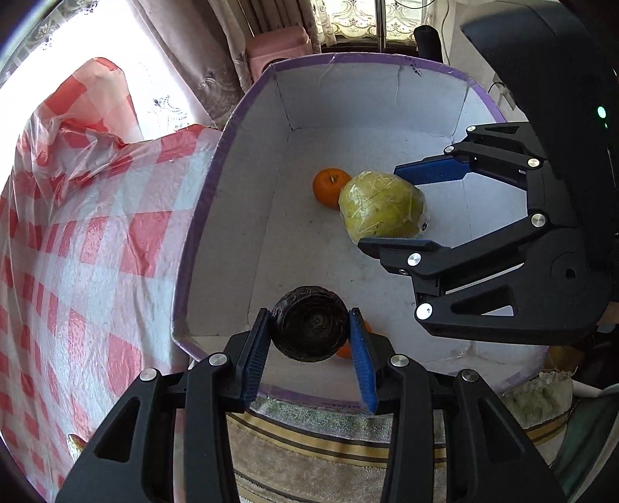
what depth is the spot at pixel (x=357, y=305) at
0.227 m
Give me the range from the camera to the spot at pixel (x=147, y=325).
0.142 m
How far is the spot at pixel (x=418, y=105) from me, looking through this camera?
0.240 m
